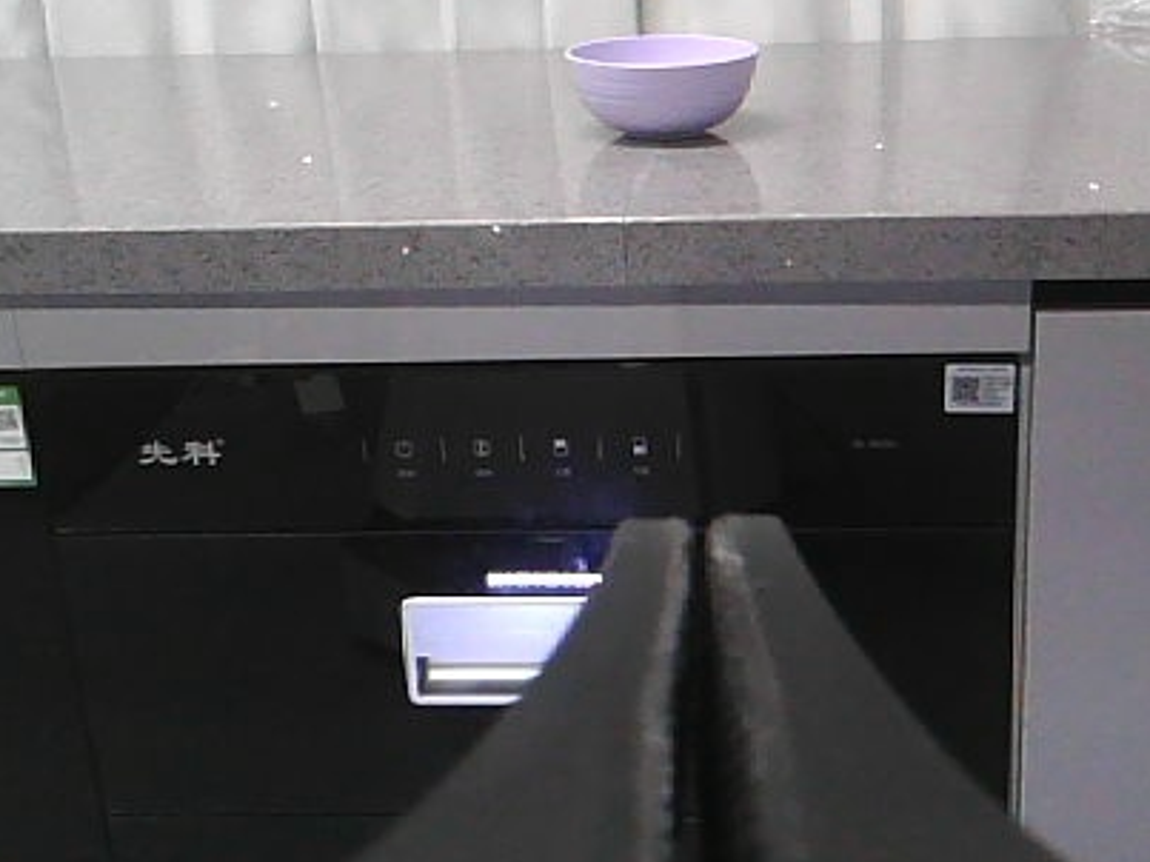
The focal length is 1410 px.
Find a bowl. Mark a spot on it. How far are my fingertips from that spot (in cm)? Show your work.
Where the fingertips would meet: at (702, 630), depth ≈ 12.0 cm
Bowl: at (652, 84), depth ≈ 91.6 cm
Ahead = object depth − fingertip depth = 91.6 − 12.0 = 79.6 cm
Right of the fingertips ≈ -3.2 cm
Down from the fingertips ≈ -15.5 cm
Distance = √(ahead² + right² + down²) = √(79.6² + (-3.2)² + (-15.5)²) = 81.2 cm
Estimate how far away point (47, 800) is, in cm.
94.3
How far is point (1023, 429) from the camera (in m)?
0.820
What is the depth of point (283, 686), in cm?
90.7
